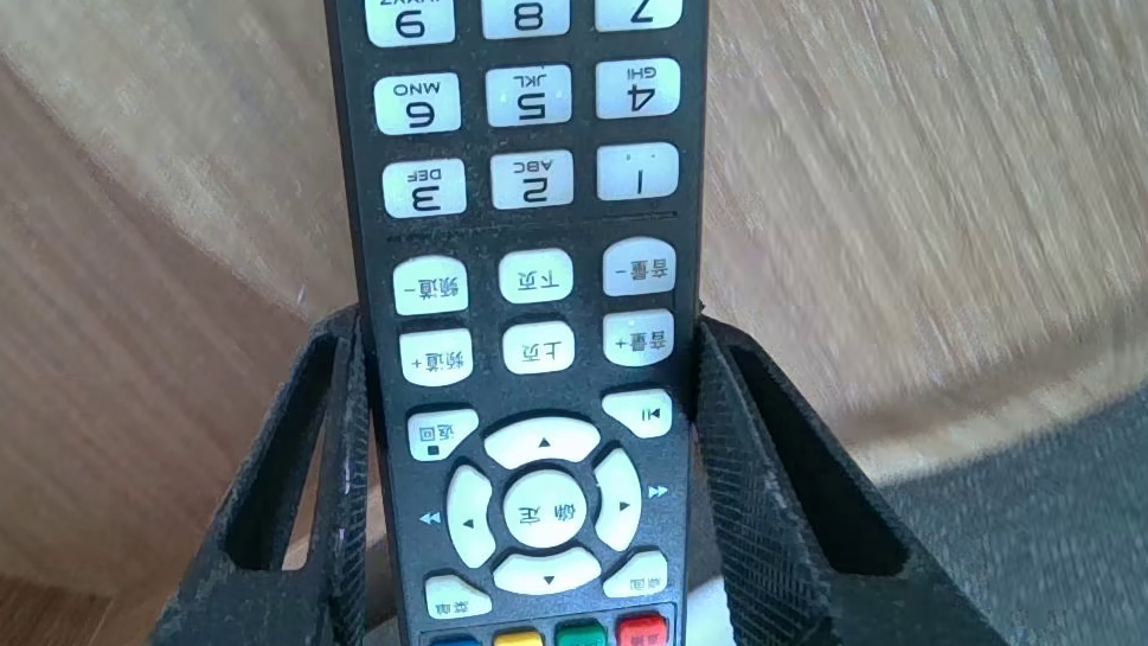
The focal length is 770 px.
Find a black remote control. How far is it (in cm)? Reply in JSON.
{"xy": [520, 31], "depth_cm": 9.6}
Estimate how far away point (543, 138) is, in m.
0.101
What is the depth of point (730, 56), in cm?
16.2
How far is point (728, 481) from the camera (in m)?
0.098
